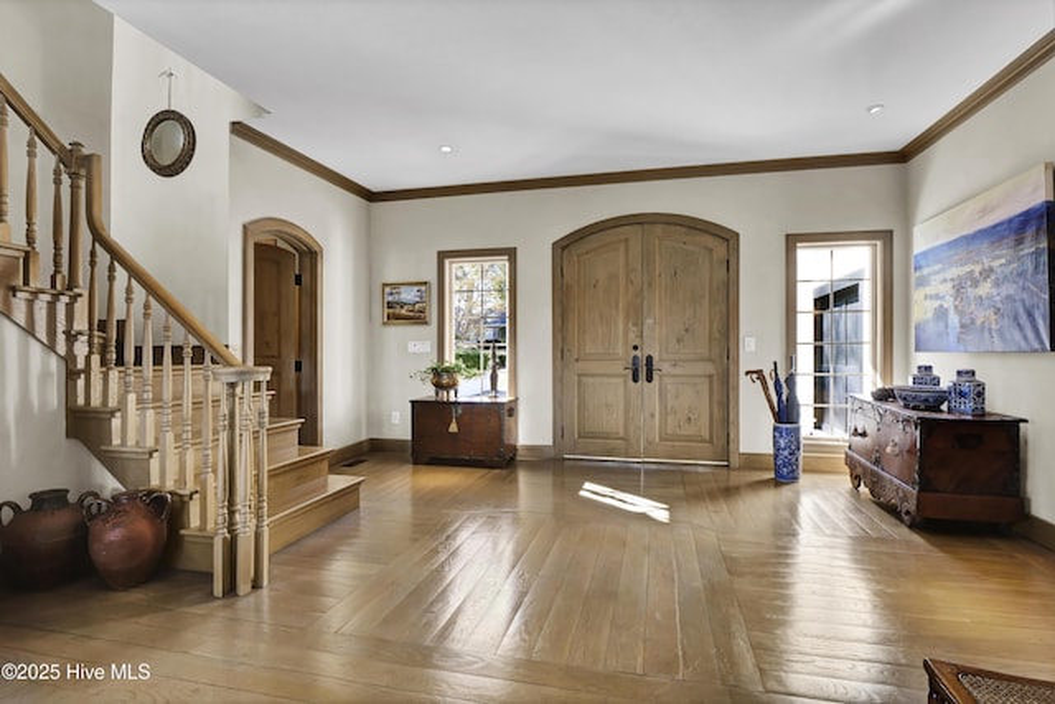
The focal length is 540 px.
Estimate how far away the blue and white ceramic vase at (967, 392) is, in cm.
349.4
